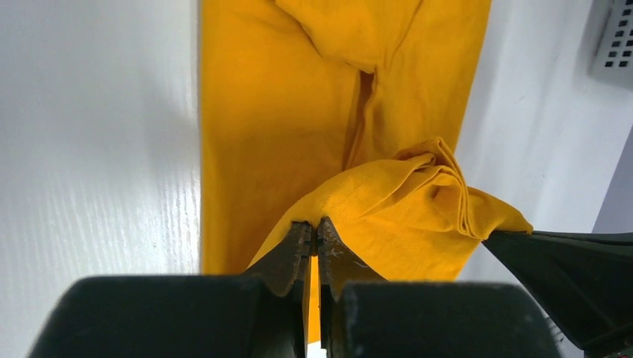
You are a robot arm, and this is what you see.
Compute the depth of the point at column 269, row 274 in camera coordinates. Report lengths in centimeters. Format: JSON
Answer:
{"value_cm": 8.2}
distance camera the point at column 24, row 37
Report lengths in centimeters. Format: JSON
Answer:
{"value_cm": 13.7}
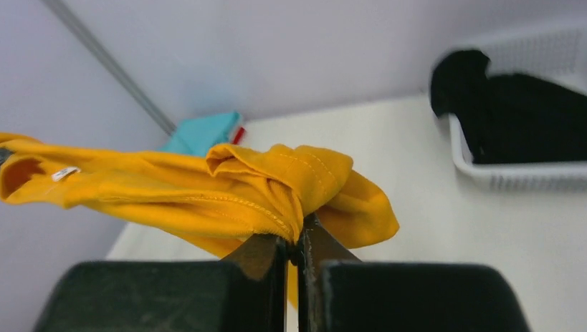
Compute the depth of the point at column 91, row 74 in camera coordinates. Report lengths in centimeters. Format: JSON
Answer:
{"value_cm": 87.3}
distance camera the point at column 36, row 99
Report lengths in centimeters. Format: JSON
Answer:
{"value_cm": 75.2}
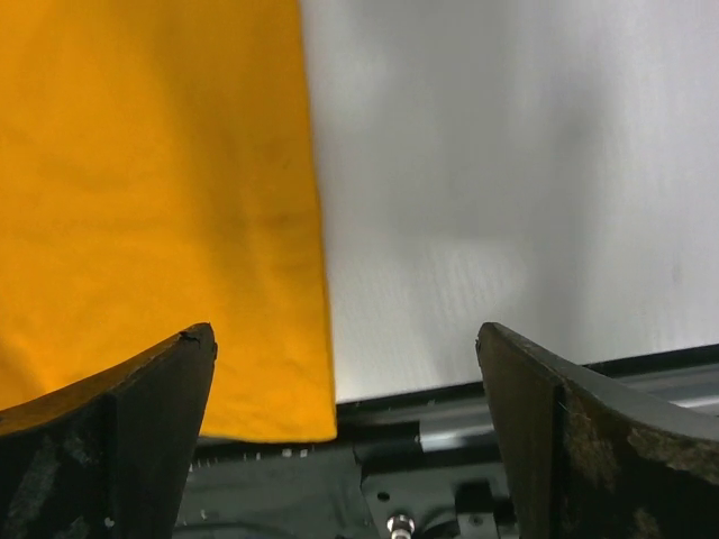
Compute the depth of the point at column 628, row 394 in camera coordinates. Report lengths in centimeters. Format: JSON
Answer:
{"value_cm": 9.0}
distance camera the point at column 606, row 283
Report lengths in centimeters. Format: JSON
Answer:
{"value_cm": 18.6}
